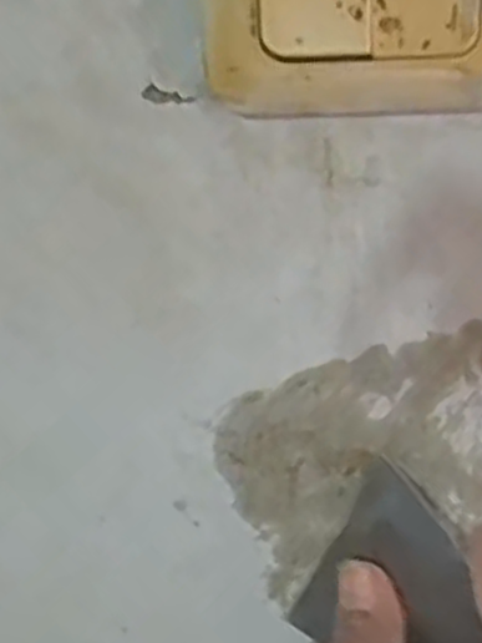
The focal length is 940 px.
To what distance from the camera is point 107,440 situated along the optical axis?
0.291 meters

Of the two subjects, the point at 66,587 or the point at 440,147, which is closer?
the point at 440,147

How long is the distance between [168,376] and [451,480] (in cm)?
9.5

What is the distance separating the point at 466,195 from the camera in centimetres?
24.6

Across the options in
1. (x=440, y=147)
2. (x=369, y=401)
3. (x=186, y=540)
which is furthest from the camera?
(x=186, y=540)

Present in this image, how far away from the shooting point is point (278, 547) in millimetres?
309

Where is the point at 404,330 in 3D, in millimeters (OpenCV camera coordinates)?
(47, 3, 267)

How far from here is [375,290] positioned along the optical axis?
0.261 metres

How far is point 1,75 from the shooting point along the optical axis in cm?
23.5

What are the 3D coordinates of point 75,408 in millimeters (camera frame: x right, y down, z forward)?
(-49, 26, 286)

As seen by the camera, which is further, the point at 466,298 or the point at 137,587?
the point at 137,587

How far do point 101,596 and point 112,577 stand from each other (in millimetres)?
10

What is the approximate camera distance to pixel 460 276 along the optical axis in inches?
10.17

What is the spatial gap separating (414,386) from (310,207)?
0.065 metres

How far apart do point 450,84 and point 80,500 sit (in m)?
0.172

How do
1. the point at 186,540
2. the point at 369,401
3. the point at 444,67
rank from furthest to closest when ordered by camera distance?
the point at 186,540, the point at 369,401, the point at 444,67

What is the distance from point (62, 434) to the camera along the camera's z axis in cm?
29.2

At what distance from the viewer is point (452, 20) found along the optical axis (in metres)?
0.210

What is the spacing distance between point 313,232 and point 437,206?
0.034m

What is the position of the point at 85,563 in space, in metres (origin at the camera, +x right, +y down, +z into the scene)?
(-0.051, 0.079, 0.319)

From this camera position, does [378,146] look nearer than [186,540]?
Yes

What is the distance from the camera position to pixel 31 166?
24.7cm

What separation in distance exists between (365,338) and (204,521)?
3.30 inches
